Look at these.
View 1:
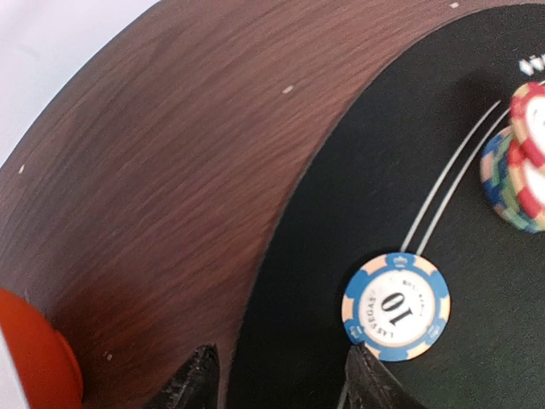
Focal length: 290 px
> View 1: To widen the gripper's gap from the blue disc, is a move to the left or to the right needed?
left
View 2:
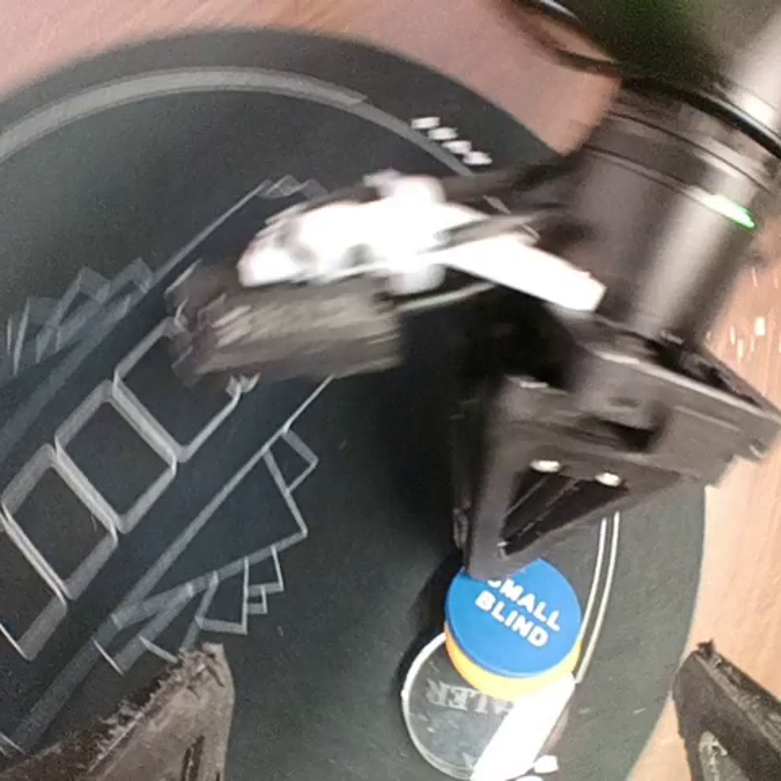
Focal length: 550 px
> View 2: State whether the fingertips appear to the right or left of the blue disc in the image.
left
